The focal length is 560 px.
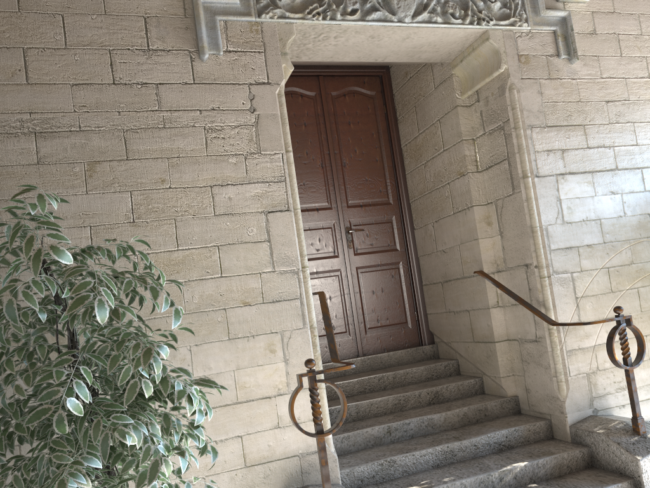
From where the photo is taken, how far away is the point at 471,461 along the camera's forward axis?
282 centimetres

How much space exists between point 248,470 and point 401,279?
2.03m

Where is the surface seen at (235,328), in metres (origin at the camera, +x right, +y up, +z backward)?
(-0.39, -0.25, -2.45)

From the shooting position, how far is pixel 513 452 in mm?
2881

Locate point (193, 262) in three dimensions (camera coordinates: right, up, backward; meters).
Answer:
(-0.56, 0.03, -2.42)

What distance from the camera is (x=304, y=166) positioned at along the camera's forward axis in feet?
12.8

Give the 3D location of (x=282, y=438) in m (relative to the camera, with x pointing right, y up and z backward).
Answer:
(-0.19, -0.73, -2.46)

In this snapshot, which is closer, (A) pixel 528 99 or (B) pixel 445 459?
(B) pixel 445 459

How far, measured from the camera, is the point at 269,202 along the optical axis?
2.56 m

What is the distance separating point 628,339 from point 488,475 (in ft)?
3.91

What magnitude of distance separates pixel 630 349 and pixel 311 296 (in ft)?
6.09

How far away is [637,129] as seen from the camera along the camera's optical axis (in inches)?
130

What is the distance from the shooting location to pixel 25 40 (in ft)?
7.58

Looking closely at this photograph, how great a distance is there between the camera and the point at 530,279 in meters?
3.07

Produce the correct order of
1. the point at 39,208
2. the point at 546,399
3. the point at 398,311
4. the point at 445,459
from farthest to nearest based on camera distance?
1. the point at 398,311
2. the point at 546,399
3. the point at 445,459
4. the point at 39,208

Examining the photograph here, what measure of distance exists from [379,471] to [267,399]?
0.70 meters

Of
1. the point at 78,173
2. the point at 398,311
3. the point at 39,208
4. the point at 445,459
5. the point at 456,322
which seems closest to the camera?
the point at 39,208

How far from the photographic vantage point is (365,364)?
3.81 metres

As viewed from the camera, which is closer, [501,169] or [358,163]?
[501,169]

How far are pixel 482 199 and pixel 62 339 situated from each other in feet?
7.87

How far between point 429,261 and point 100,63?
95.1 inches

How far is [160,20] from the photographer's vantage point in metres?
2.49
